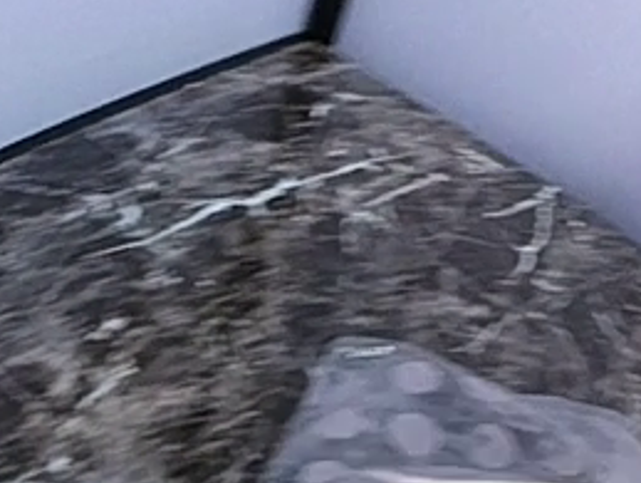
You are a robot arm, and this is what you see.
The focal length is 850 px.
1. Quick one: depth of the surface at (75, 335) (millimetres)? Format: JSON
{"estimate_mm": 486}
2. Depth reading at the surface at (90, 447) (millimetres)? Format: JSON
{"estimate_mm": 428}
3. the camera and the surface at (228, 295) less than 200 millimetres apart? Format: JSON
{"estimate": false}
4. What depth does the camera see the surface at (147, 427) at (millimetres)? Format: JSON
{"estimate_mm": 449}
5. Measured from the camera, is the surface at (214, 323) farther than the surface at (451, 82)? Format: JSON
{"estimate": false}
